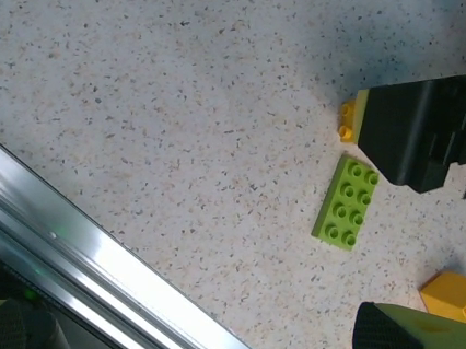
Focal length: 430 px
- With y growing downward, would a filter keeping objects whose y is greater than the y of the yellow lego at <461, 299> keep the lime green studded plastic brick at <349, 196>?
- No
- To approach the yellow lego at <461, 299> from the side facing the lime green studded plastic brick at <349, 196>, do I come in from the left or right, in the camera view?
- Left
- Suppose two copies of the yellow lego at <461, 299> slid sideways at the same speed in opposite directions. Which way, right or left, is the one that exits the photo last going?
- Left
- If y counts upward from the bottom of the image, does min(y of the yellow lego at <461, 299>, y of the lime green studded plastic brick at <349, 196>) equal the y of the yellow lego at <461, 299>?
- Yes
